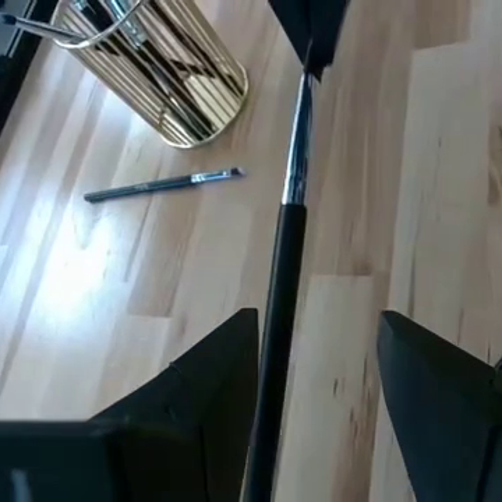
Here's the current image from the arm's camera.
### Compared with the long brush at x=285, y=239, does the thin brush at x=163, y=184 need the focus ring turned more toward infinity?
[A] yes
[B] no
[A]

### Suppose a straight sweep across the picture passes the thin brush at x=163, y=184 and then the long brush at x=285, y=239. Does it end on the left or right side?
[A] left
[B] right
[B]

### Say the thin brush at x=163, y=184 is blown rightward. Does it drift toward the middle or the edge of the image?
[A] the middle
[B] the edge
[A]

